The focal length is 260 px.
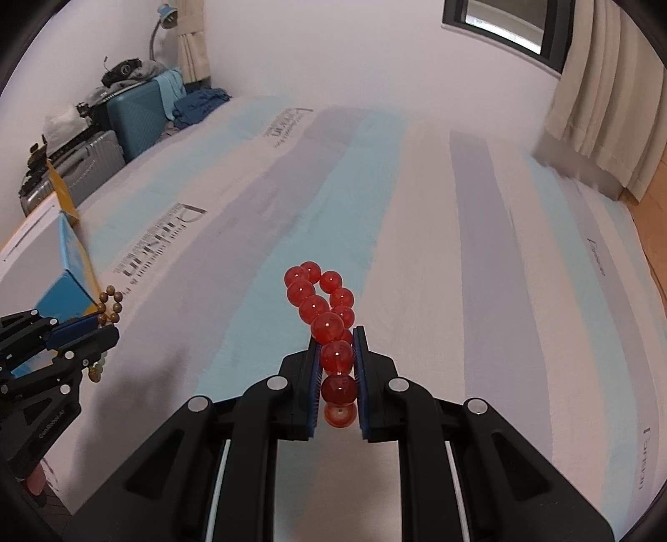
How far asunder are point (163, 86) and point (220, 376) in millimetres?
1112

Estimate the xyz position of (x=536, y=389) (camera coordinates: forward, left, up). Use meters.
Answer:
(0.249, -0.270, -0.162)

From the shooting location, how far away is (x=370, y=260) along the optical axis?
391mm

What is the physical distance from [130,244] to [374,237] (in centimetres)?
46.3

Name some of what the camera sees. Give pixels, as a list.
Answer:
- red bead bracelet (321, 304)
- teal suitcase (135, 118)

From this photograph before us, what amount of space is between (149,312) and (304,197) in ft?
1.145

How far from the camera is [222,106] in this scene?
81.2cm

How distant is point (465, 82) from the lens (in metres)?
0.655

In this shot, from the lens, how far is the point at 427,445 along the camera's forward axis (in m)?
0.049

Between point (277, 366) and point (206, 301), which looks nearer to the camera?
point (277, 366)

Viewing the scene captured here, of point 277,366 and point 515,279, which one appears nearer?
point 277,366

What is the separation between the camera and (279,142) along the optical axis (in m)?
0.663

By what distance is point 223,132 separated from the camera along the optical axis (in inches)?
27.53

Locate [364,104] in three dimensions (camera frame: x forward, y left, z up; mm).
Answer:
(835, -92, 641)

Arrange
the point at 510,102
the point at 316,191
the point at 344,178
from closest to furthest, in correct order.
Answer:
the point at 316,191 → the point at 344,178 → the point at 510,102

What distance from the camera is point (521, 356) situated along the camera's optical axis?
0.939 ft

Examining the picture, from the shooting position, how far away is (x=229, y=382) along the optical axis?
24.4 cm

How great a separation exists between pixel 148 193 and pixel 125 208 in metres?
0.071
